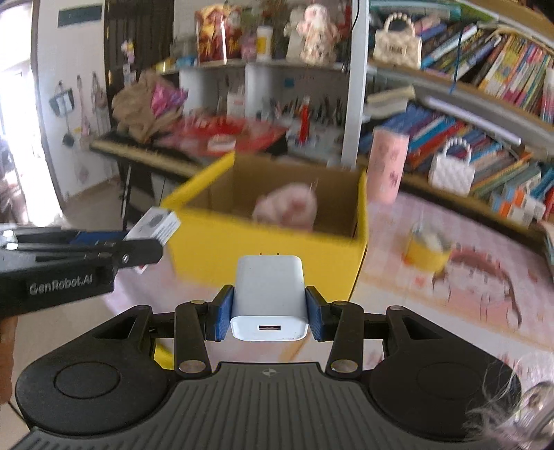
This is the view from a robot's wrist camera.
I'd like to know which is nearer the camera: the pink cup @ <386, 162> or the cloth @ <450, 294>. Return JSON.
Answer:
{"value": "cloth"}
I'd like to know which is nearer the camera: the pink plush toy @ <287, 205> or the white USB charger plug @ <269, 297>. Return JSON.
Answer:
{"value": "white USB charger plug"}
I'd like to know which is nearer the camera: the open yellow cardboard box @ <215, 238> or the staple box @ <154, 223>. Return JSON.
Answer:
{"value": "staple box"}
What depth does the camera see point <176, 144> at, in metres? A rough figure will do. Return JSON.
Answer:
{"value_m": 0.70}
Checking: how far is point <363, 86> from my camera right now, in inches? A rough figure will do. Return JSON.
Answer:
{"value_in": 22}
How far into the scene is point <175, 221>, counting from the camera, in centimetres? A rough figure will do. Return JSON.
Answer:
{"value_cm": 20}
